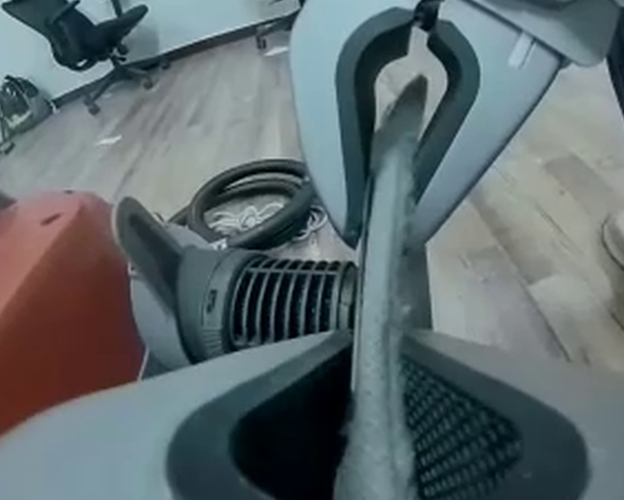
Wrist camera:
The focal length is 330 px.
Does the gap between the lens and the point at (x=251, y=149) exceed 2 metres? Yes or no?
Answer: no
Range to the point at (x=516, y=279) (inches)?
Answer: around 19.8 inches
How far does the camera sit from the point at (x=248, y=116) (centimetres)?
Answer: around 116.4 centimetres
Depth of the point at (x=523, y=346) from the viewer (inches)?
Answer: around 17.4 inches
